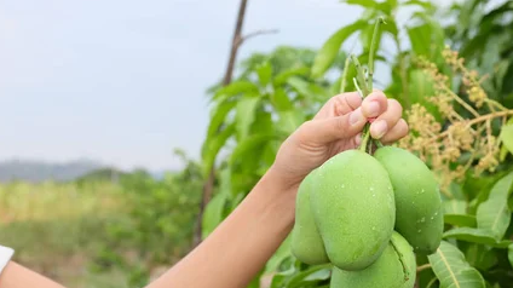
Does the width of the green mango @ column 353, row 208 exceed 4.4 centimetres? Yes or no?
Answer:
yes
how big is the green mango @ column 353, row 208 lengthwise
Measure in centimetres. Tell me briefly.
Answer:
The length of the green mango @ column 353, row 208 is about 10.4 centimetres.
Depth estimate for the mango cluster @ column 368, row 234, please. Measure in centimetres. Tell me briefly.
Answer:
The mango cluster @ column 368, row 234 appears at a camera distance of 86.8 centimetres.
